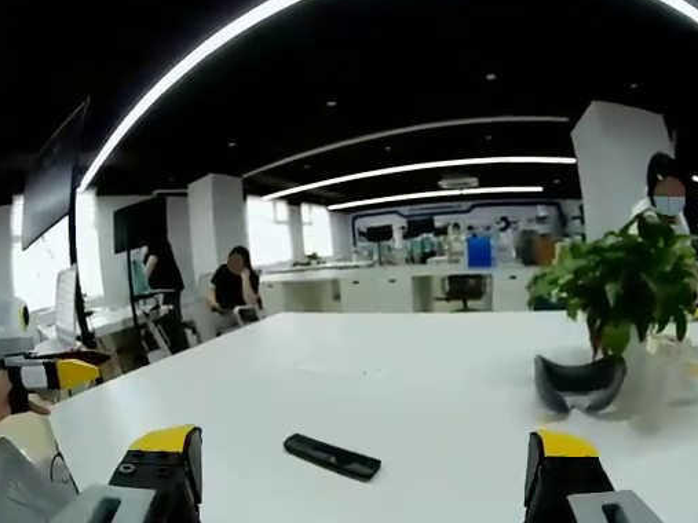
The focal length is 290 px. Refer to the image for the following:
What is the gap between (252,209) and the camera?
4.538 metres

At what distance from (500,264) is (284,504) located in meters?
2.998

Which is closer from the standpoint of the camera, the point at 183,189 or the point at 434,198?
the point at 183,189

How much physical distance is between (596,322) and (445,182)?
4322 millimetres

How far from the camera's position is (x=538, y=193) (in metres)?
3.716

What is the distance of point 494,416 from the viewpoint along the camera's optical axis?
1.237 feet

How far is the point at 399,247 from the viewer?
4.699 metres

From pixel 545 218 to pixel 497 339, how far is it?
148.03 inches

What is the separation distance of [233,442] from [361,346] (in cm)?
49.2

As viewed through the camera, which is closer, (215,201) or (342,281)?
(342,281)

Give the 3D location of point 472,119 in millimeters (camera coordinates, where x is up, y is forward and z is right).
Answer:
(1670, 2821, 1380)

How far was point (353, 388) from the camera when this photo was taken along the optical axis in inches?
21.74

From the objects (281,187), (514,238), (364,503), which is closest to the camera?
(364,503)

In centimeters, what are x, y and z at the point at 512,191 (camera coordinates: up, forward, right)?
(115.2, 394.6, 253.7)

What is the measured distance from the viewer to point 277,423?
43.6 centimetres

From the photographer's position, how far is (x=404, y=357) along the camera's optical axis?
2.264 ft

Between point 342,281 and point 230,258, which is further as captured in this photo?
point 342,281

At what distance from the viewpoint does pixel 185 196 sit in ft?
13.312

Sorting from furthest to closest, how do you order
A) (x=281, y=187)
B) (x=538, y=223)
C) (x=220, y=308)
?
1. (x=281, y=187)
2. (x=538, y=223)
3. (x=220, y=308)

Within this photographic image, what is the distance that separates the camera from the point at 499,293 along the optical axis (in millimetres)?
2354

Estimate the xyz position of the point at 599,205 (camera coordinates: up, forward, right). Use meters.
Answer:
(0.654, 2.089, 2.511)

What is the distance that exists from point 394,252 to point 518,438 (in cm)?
449.4

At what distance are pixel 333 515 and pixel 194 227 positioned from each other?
159.55 inches
